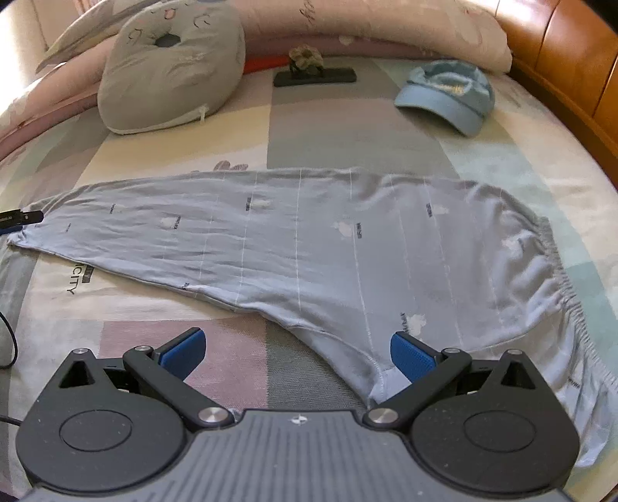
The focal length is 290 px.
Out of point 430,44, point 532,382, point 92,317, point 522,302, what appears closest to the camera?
point 532,382

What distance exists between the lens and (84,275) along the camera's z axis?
0.27 meters

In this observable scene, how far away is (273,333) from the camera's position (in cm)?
22.8

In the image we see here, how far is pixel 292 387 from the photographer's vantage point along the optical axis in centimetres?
20.3

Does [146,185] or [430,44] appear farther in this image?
[430,44]

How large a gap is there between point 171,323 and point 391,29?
0.72 meters

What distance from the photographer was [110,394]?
5.6cm

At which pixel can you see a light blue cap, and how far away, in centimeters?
(448, 92), 37.4 centimeters

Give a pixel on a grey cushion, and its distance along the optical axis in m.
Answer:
(169, 73), 0.383 m

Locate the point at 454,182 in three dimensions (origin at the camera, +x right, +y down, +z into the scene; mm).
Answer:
(186, -101, 304)

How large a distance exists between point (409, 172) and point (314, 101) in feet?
0.73

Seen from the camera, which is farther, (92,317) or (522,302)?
(92,317)

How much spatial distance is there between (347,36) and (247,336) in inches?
26.98

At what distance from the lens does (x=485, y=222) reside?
268 millimetres

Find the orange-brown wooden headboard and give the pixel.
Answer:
(571, 50)

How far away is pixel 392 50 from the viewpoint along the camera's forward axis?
54.2cm

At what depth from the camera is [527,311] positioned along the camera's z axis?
0.21 m

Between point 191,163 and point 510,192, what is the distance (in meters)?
0.44

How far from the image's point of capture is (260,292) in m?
0.24

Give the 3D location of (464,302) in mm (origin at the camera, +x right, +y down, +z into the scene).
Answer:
(143, 32, 224)
